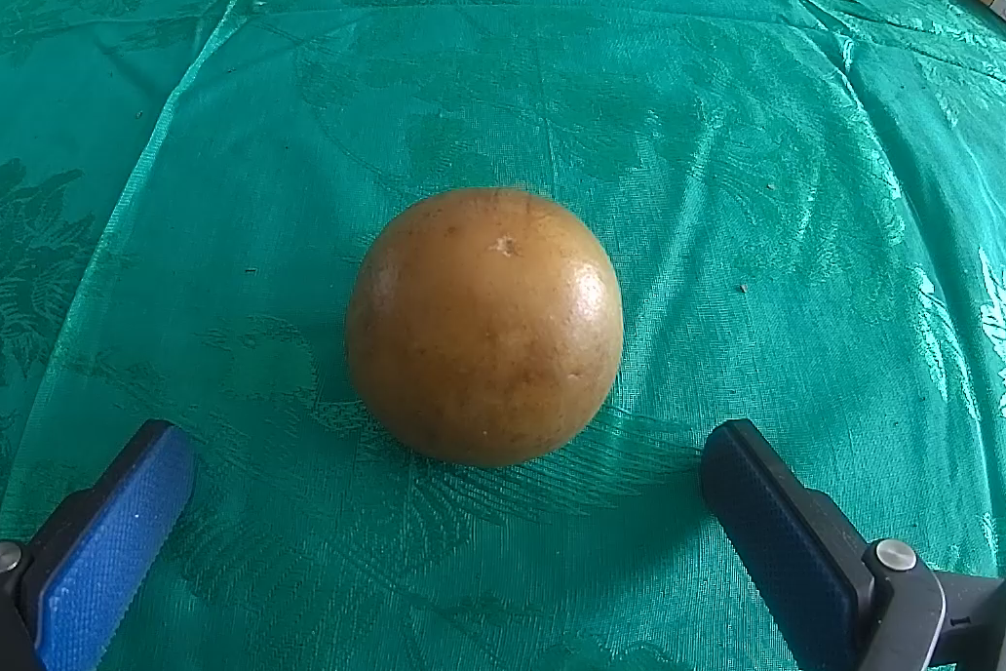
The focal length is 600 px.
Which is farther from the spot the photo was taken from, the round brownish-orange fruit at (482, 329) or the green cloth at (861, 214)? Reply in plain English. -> Of the round brownish-orange fruit at (482, 329) and the green cloth at (861, 214), the one with the larger depth is the green cloth.
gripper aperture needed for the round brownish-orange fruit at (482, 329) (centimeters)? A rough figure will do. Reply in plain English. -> The true width of the round brownish-orange fruit at (482, 329) is 4 centimeters.
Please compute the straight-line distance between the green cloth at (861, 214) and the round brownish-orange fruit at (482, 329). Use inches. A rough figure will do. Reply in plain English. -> A straight line from the green cloth at (861, 214) to the round brownish-orange fruit at (482, 329) would be 5 inches long.
